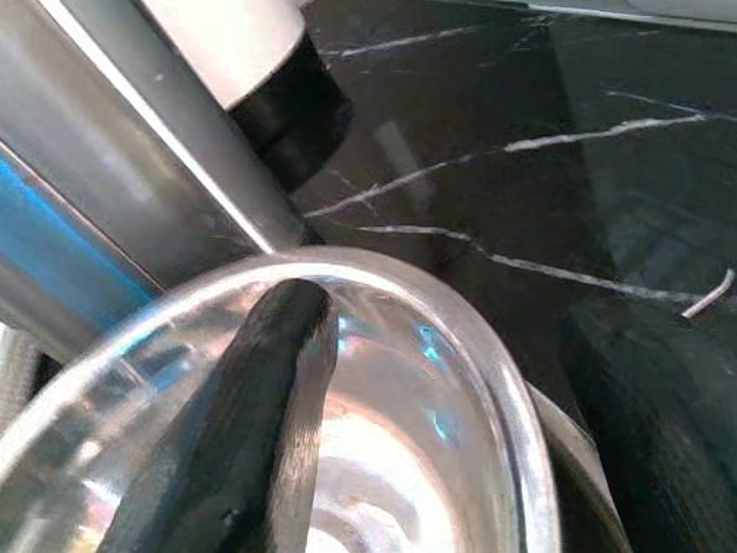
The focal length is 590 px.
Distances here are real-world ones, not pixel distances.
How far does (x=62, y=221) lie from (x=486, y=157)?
157 millimetres

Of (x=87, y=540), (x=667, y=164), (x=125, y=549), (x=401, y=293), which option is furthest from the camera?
(x=667, y=164)

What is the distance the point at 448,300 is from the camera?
0.368ft

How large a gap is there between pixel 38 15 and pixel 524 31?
0.214 meters

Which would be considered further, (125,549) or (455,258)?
(455,258)

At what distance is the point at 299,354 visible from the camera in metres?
0.078

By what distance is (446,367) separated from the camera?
0.115m

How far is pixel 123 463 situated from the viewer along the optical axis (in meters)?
0.167

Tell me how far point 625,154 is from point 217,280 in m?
0.145

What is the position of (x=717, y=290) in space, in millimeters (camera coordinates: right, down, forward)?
(93, 4, 156)

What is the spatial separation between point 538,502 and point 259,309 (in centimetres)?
5.0

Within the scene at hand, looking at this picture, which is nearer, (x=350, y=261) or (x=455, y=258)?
(x=350, y=261)

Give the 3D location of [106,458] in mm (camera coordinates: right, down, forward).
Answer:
(-76, 53, 166)

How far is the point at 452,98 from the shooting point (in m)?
0.274

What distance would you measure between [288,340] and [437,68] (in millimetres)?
252

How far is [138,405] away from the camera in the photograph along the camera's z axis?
16.8 centimetres

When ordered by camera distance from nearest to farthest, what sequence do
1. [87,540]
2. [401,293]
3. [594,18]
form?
[401,293], [87,540], [594,18]

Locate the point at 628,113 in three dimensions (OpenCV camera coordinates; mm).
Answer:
(96, -61, 216)

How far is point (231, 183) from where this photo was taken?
7.95 inches

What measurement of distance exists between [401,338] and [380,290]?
0.040 feet

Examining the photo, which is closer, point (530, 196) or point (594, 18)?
point (530, 196)

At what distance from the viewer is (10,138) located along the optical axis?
168 millimetres

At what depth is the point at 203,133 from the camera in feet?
0.642
